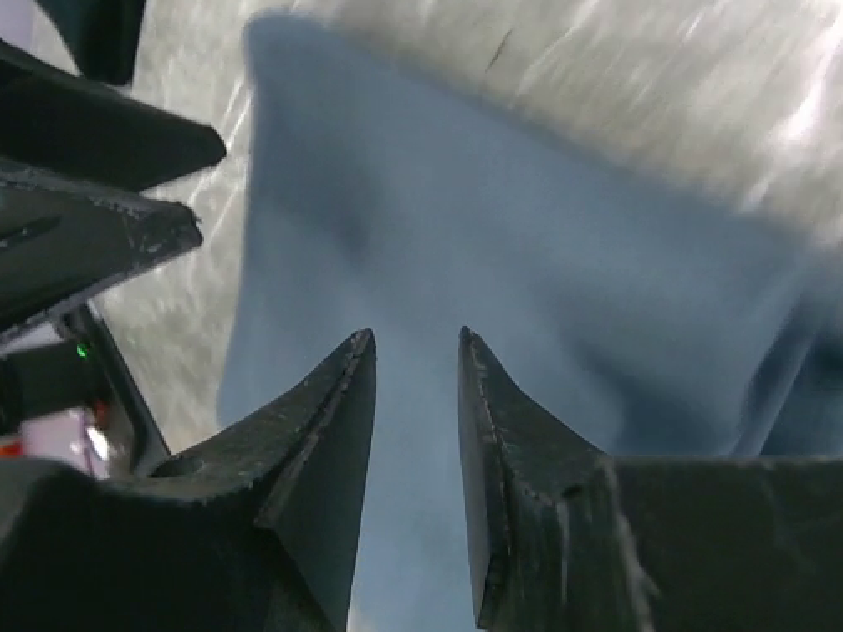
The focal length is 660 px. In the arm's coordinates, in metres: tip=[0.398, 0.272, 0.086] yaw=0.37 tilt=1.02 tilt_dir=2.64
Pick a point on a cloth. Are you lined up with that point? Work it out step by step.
Cloth: pixel (668, 321)
Going straight down, the gripper lands at: (586, 302)
Error right in the image ≈ 0.026 m
Error up in the image ≈ -0.002 m
Image right, in the arm's axes = (cos(yaw), sin(yaw)) = (cos(0.37), sin(0.37)) = (0.932, 0.362)
Image up, in the arm's axes = (-sin(yaw), cos(yaw)) = (-0.362, 0.932)
Move = error right * image right + error up * image up = 0.026 * (0.932, 0.362) + (-0.002) * (-0.362, 0.932) = (0.025, 0.008) m
Target = tip + move = (0.398, 0.272) + (0.025, 0.008) = (0.423, 0.280) m
Distance to move = sqrt(0.025^2 + 0.008^2) = 0.026 m
Lined up (within 0.02 m)? 0.026 >= 0.02, so no
